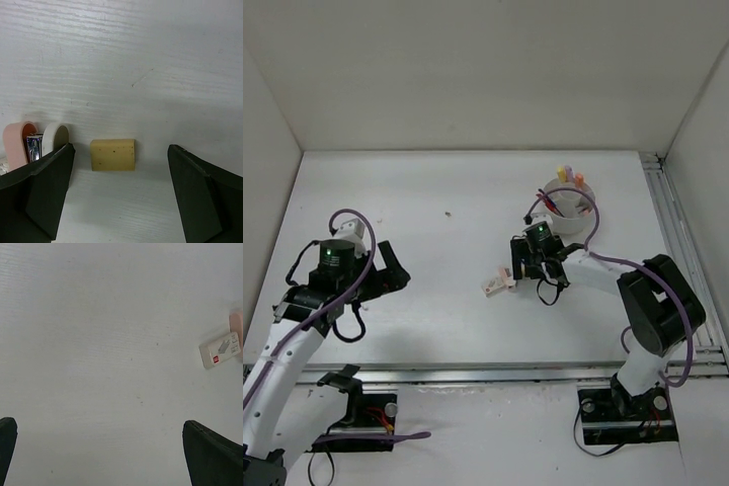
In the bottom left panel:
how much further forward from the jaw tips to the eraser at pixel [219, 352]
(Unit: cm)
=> The eraser at pixel [219, 352]: 18.6 centimeters.
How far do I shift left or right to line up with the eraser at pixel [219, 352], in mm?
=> About 149 millimeters right, I think.
